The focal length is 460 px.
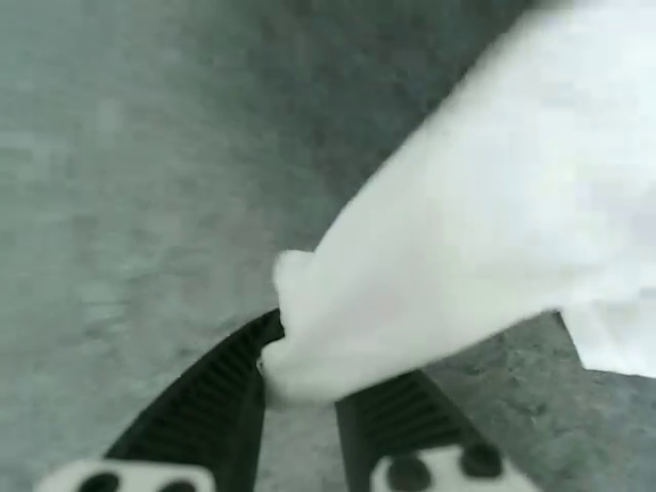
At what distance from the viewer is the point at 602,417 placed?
0.21 meters

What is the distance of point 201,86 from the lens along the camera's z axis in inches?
7.95

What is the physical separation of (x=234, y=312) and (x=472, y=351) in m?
0.11

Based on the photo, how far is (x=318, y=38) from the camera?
19.3 cm

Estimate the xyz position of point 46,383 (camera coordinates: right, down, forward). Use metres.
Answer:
(-0.146, 0.071, 0.242)

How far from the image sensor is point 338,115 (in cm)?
19.9

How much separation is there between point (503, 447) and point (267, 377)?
15.8 cm

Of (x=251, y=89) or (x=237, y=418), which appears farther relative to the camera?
(x=251, y=89)

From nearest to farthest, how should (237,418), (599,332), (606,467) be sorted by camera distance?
(237,418) → (599,332) → (606,467)

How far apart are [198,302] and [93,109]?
100 mm

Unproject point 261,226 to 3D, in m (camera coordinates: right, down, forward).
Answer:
(-0.030, -0.010, 0.213)

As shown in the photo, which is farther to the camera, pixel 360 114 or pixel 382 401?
pixel 360 114

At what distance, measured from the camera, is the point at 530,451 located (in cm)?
22.0

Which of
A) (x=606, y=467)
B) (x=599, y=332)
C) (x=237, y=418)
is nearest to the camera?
(x=237, y=418)

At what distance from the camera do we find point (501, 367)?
0.21 m

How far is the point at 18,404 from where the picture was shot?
0.809 feet

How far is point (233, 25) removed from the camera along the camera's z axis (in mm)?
195

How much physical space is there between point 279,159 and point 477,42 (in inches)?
3.70

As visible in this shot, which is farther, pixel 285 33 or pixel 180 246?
pixel 180 246

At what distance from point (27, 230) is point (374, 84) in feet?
0.59

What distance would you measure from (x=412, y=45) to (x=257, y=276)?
0.396 feet

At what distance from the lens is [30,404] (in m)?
0.25

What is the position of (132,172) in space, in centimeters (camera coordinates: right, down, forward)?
(-8.9, -3.4, 21.4)
